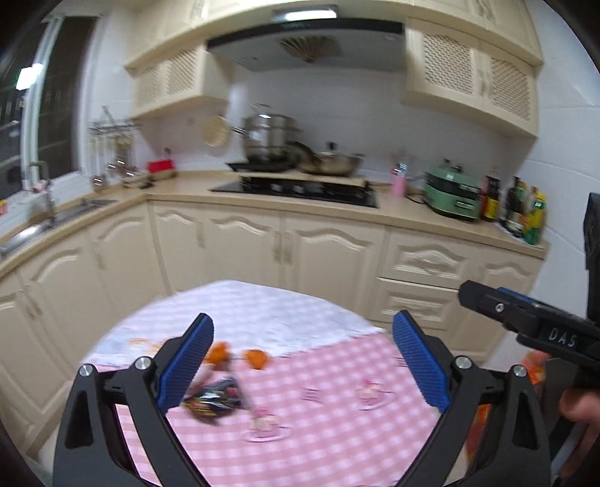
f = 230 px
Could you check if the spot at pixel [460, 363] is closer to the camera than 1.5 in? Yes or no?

No

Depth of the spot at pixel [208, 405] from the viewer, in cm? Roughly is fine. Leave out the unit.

23

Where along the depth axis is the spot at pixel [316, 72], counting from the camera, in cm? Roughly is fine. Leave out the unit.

107

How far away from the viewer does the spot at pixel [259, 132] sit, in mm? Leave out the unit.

983

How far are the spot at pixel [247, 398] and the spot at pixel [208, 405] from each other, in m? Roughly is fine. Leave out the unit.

0.06

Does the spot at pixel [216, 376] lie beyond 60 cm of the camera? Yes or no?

No

